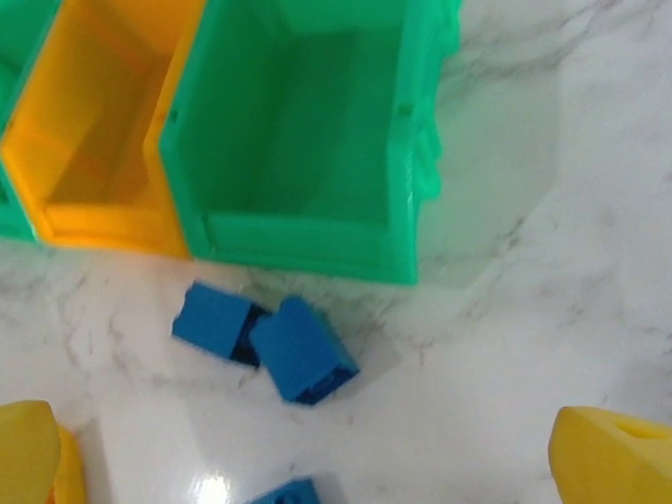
Q1. What width must the gripper clear to close on the blue brick near (308, 363)?
A1. It's about 0.034 m across.

Q2. Which object has the greater depth, the yellow-orange bin near (78, 150) or the blue brick near (308, 363)?
A2. The yellow-orange bin, by depth.

